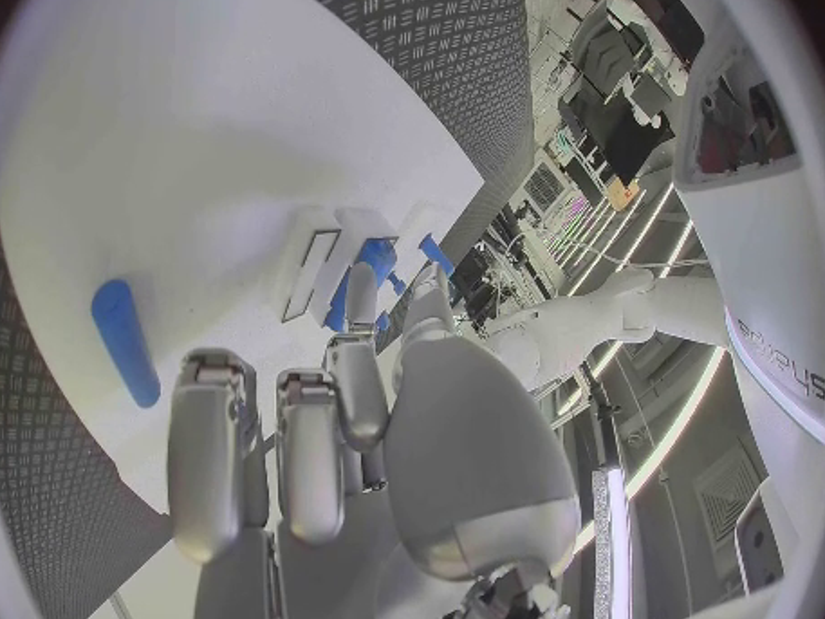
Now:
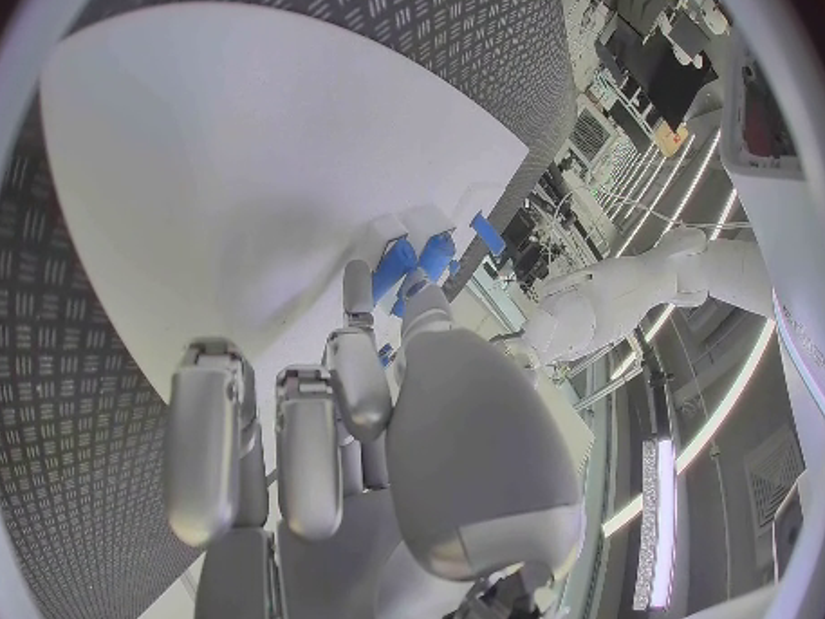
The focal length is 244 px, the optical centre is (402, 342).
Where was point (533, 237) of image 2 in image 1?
[486, 278]
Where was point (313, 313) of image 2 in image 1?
[241, 305]
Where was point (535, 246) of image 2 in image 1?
[487, 287]
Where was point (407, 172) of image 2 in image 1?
[352, 165]
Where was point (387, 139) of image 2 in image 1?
[333, 121]
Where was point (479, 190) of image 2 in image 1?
[430, 210]
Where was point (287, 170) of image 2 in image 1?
[222, 123]
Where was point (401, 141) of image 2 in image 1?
[348, 128]
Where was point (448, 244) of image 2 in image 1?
[390, 254]
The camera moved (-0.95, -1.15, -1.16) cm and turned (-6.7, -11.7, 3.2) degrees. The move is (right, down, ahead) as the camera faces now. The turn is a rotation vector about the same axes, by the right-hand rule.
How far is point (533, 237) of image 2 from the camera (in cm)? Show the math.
Same point in image 1: (486, 278)
Lens distortion: too large to triangulate
Depth by eye ≈ 151.3 cm
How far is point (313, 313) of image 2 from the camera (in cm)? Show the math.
Same point in image 1: (241, 305)
Lens distortion: too large to triangulate
Depth by eye ≈ 13.4 cm
